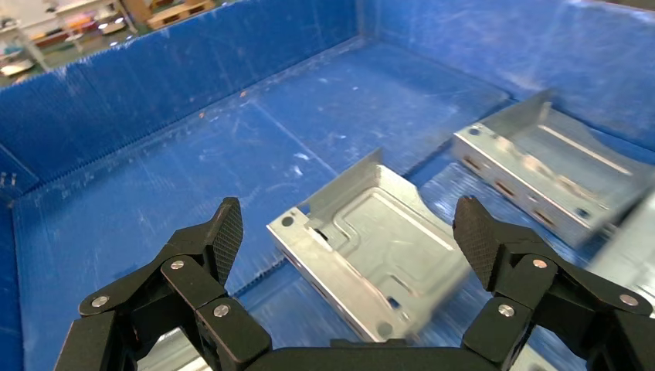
Q: Between the point at column 256, row 21 and the point at column 459, row 121, what's the distance? [cm] Leave out the unit.
A: 24.1
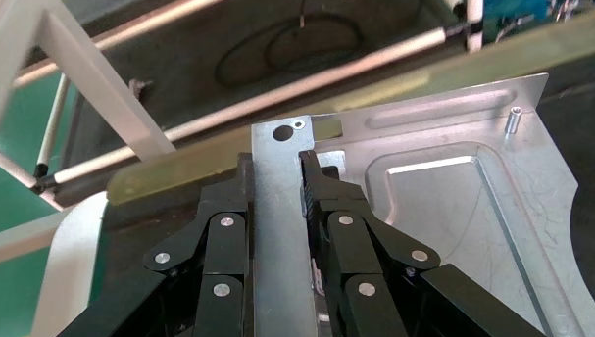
Q: Between the point at column 44, row 324 and the point at column 154, row 201, what's the distance? [cm] Leave out the unit.
A: 15.3
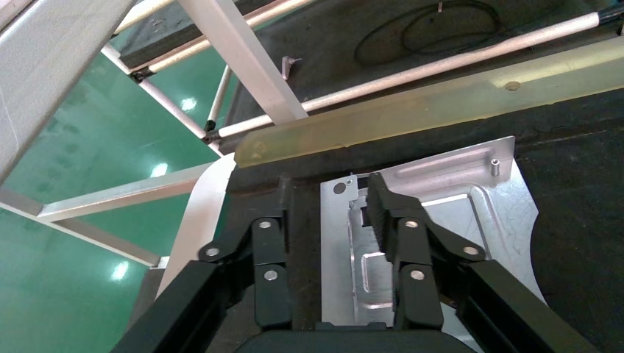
Q: Between the point at column 586, row 183 and the point at column 432, row 64, what's the distance? [cm] Leave out the unit.
A: 69.3
